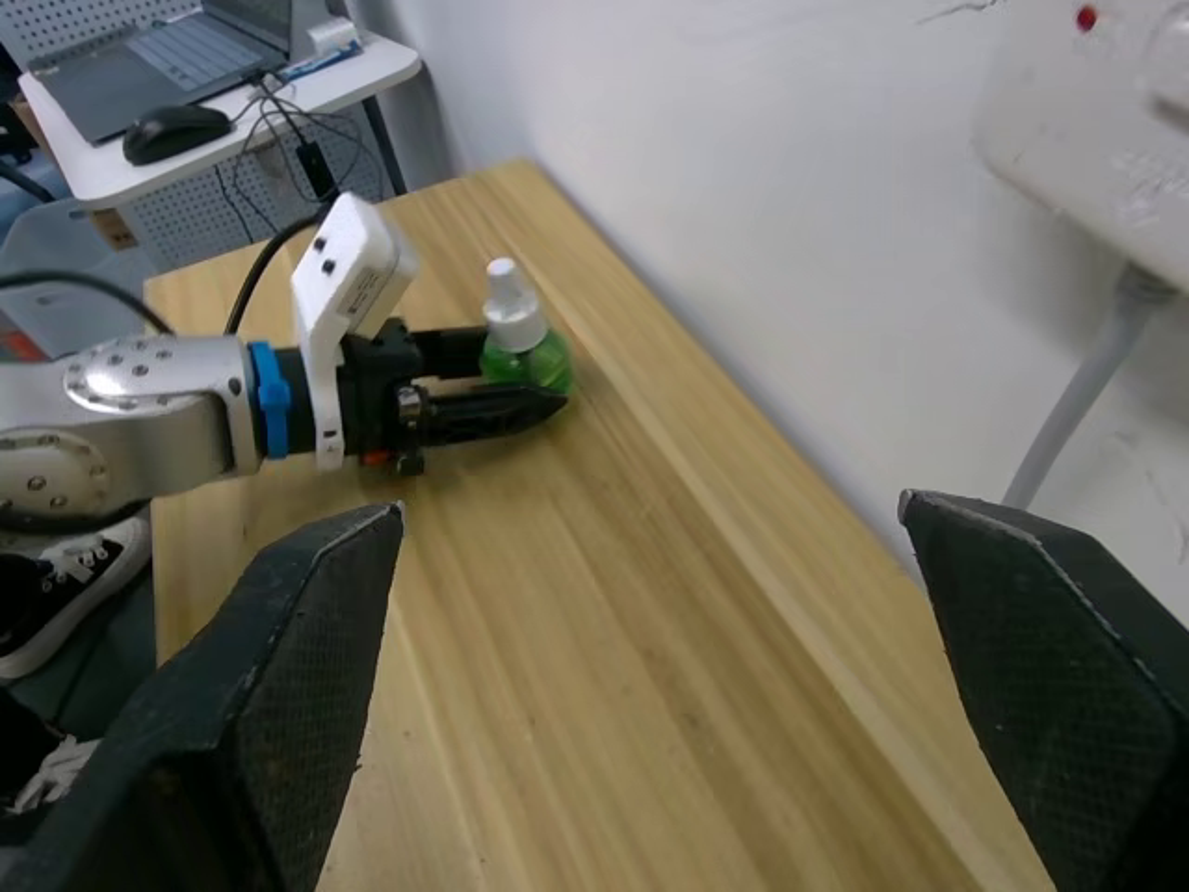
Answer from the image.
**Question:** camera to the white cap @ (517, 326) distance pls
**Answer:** I'd say 36 centimeters.

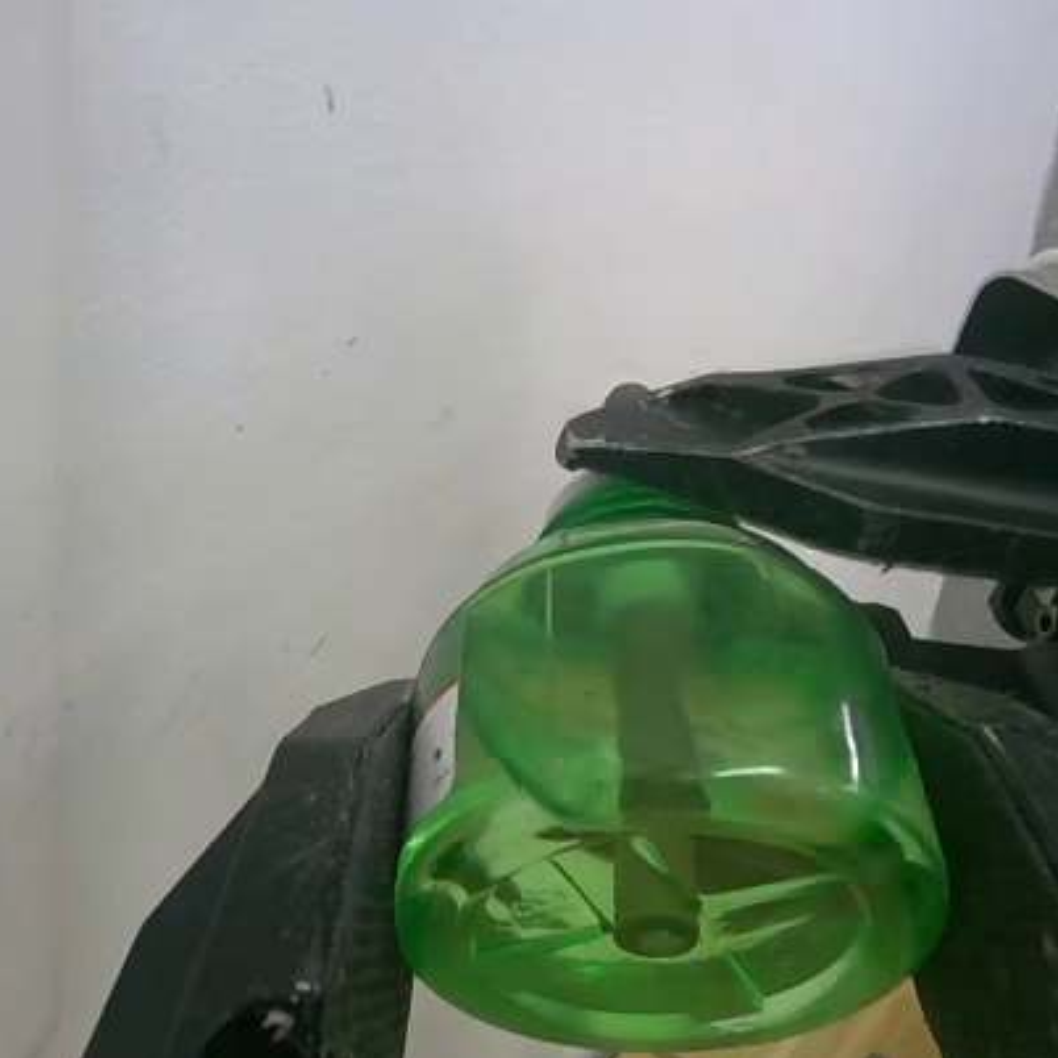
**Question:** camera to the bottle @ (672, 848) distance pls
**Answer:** I'd say 7 centimeters.

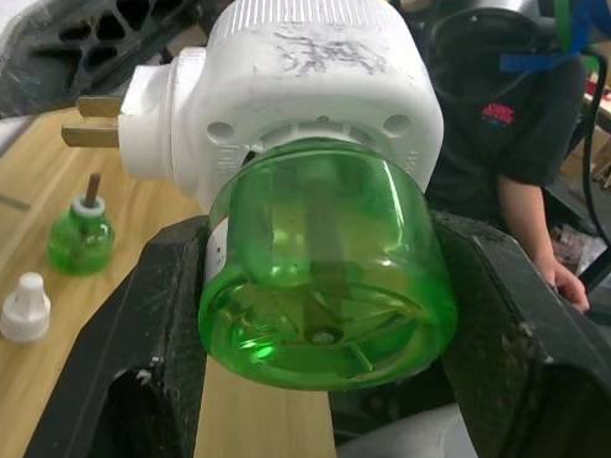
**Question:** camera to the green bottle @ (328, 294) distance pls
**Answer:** I'd say 7 centimeters.

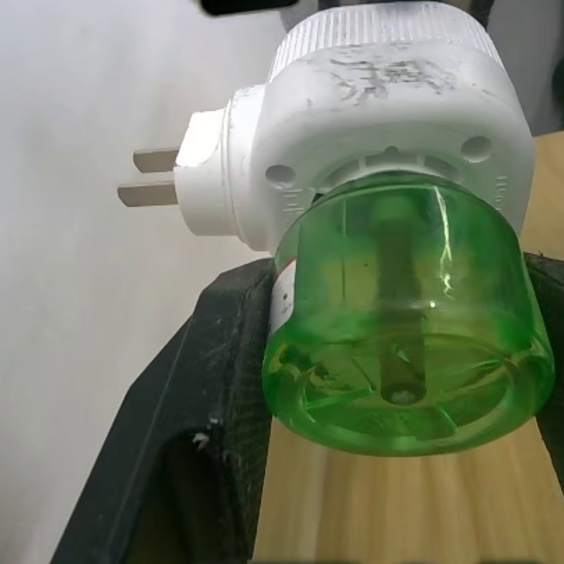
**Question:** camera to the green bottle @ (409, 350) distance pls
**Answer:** I'd say 7 centimeters.

